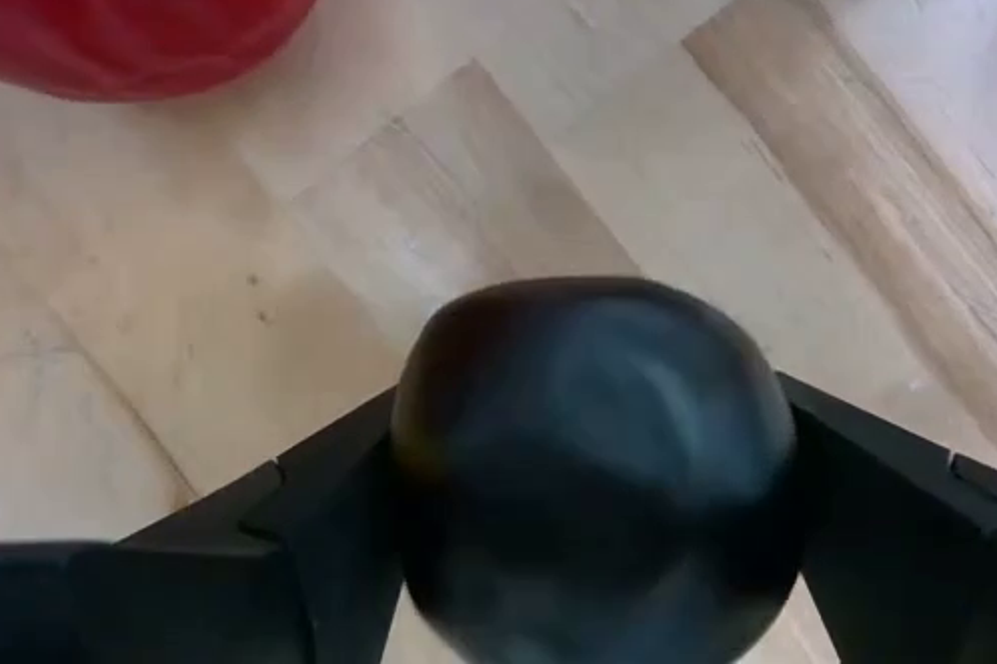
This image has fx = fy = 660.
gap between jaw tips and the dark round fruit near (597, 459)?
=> about 3.7 centimetres
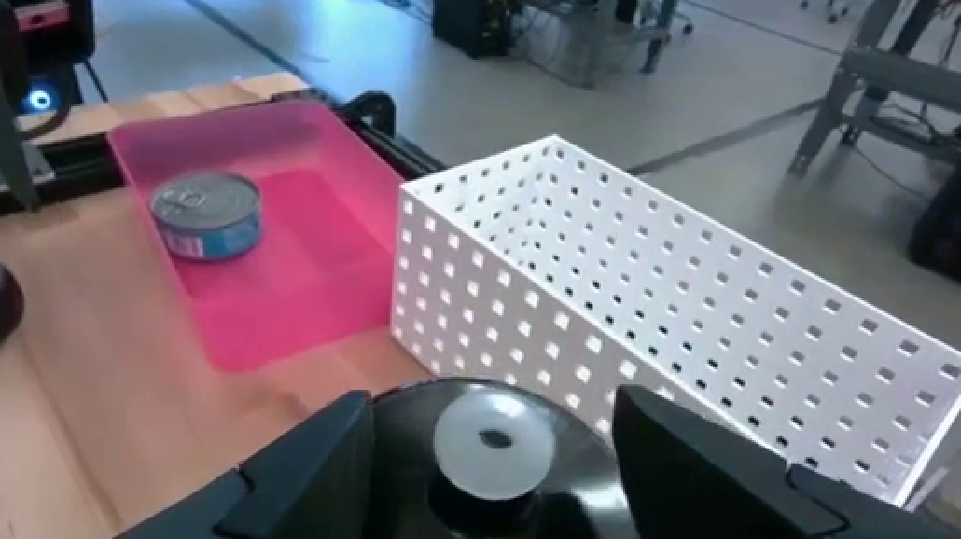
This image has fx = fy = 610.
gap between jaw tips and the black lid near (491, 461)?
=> about 1.1 centimetres
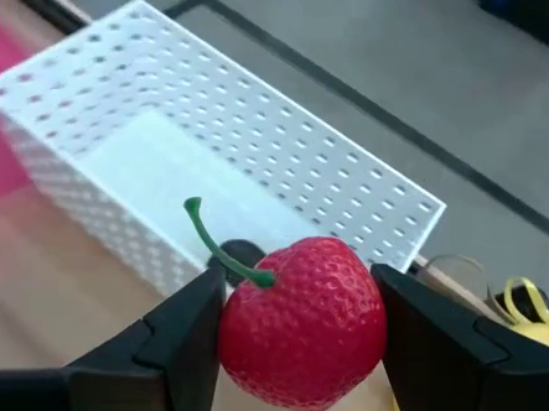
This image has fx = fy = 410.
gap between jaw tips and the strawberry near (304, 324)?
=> about 2.6 centimetres
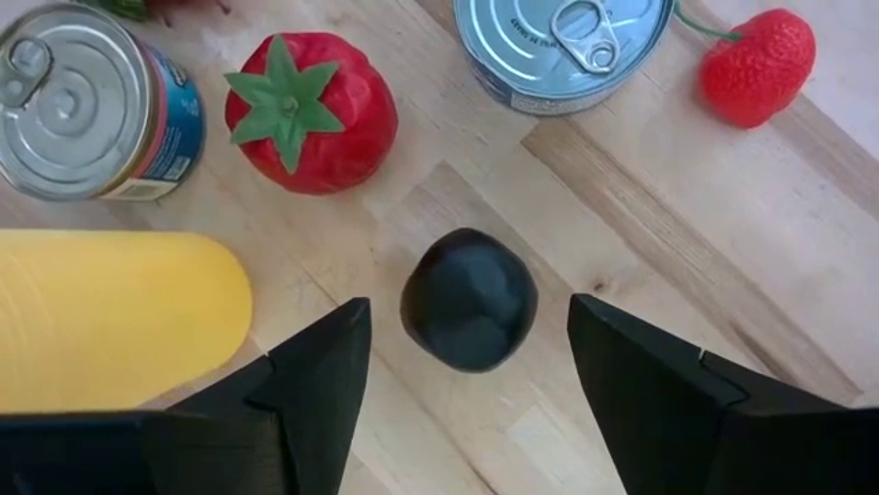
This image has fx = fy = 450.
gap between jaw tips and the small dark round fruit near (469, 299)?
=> about 5.2 centimetres
